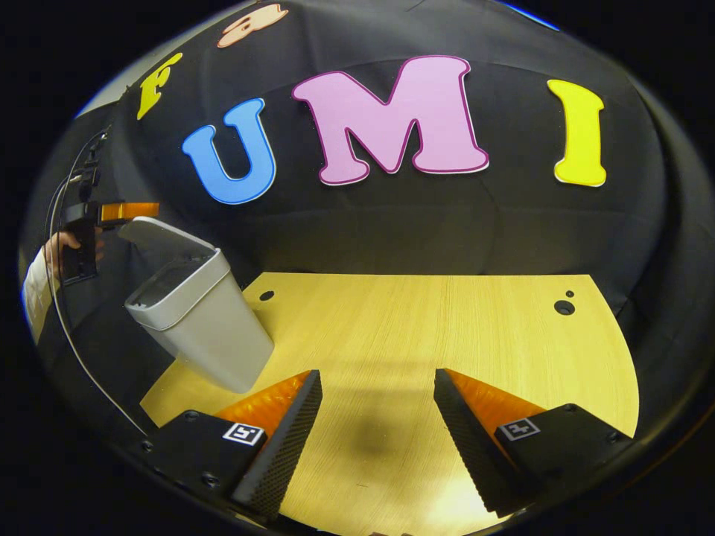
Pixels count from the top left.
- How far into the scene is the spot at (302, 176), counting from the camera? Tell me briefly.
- I'd estimate 51.3 cm.
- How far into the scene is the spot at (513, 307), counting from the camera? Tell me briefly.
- I'd estimate 45.3 cm.
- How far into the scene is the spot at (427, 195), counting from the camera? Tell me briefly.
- I'd estimate 45.9 cm.
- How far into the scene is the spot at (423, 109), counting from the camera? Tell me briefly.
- I'd estimate 32.9 cm.
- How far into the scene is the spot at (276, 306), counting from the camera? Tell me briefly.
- I'd estimate 69.6 cm.
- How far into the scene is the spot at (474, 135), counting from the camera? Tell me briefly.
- I'd estimate 33.2 cm.
